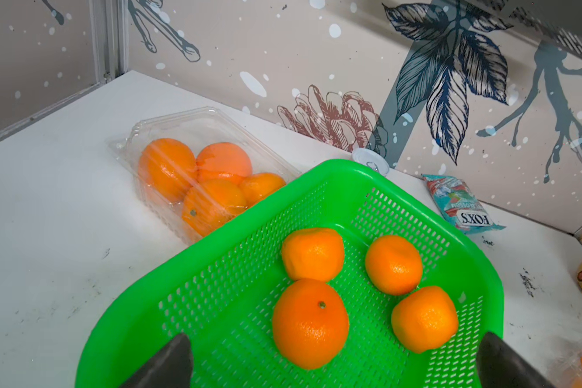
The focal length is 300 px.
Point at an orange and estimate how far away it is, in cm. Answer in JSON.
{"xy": [309, 313], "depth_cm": 27.5}
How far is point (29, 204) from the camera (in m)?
0.32
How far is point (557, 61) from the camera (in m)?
0.59
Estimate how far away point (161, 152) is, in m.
0.34
